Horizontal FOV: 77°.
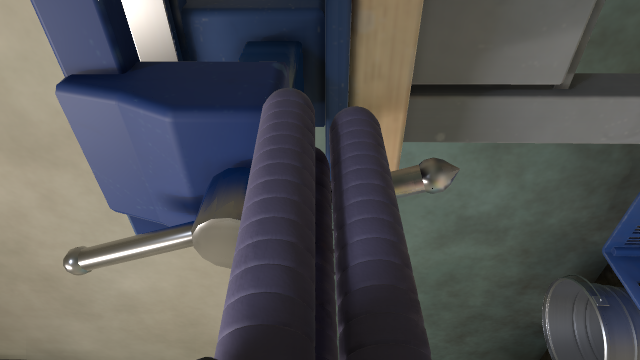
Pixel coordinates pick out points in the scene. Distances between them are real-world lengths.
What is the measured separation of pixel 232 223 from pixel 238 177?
0.85 inches

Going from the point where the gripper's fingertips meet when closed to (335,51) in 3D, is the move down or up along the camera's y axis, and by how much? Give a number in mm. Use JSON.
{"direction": "up", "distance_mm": 53}

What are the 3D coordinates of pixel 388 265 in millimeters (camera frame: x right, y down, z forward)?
(14, 17, 81)

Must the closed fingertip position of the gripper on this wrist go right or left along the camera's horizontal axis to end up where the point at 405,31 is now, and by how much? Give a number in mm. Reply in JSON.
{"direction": "right", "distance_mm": 48}

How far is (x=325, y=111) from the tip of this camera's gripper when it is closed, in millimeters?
113

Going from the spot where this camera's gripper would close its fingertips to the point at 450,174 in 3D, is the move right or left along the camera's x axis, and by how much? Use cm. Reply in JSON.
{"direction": "right", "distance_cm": 4.4}

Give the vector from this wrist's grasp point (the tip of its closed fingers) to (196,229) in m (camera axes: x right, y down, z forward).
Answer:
(-0.042, 0.036, 0.001)

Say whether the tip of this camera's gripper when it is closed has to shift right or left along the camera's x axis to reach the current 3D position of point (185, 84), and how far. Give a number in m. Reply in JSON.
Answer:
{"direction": "left", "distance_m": 0.053}

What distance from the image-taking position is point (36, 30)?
856mm

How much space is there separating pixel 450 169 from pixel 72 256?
15.4cm

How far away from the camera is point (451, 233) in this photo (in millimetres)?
1221

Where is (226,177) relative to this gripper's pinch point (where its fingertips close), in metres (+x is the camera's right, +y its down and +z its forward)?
(-0.034, 0.018, 0.013)

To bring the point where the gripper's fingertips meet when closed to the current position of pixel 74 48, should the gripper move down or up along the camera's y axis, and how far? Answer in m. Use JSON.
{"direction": "up", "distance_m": 0.034}

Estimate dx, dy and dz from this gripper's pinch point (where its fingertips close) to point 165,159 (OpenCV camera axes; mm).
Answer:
(-62, 10, 25)

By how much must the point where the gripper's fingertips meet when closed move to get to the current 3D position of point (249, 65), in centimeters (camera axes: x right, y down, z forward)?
(-2.9, -3.1, 3.5)

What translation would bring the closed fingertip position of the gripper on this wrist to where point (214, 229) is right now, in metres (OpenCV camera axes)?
(-0.035, 0.036, 0.000)

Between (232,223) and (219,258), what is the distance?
2.0 centimetres

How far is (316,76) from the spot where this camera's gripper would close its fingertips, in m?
0.12

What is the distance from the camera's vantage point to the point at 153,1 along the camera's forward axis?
0.713 ft

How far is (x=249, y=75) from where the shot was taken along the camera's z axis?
0.547ft
